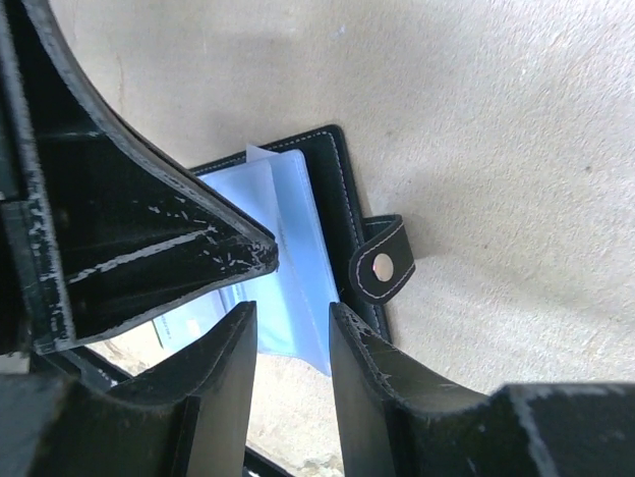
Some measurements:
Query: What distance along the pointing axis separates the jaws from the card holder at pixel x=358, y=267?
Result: 0.011 meters.
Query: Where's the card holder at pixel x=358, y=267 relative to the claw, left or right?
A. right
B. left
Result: A
